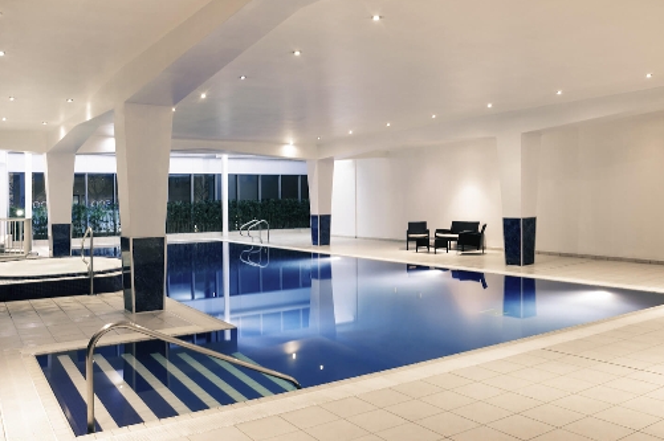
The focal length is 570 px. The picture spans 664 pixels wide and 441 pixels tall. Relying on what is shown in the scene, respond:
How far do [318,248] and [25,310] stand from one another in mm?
10521

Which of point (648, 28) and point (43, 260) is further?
point (43, 260)

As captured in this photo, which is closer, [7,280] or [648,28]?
[648,28]

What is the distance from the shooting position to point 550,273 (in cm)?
1131

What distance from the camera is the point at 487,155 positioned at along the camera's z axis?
1584 cm

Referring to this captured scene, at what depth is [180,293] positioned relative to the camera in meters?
10.3

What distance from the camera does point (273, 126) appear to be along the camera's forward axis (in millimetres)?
13771

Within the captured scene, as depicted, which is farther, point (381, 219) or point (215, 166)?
point (215, 166)

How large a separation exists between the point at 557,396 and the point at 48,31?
580 cm

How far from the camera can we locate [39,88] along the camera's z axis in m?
8.66

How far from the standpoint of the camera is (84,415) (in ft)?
14.3

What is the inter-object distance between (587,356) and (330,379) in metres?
2.47

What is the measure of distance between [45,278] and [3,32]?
4.51 m

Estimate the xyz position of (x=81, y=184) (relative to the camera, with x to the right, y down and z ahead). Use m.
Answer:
(-10.04, -1.44, 22.68)

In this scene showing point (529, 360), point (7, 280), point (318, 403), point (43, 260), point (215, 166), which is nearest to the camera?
point (318, 403)

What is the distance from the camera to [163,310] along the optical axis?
26.3ft

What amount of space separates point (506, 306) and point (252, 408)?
17.3 ft

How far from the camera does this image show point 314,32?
610 cm

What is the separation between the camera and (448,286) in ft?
33.8

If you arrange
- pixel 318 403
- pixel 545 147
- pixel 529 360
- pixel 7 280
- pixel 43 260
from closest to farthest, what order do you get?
pixel 318 403
pixel 529 360
pixel 7 280
pixel 43 260
pixel 545 147

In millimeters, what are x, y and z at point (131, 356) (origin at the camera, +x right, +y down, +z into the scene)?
(-2075, 1412, 5939)

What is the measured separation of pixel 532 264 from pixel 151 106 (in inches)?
351

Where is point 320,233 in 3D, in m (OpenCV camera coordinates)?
(-0.39, 0.42, 18.62)
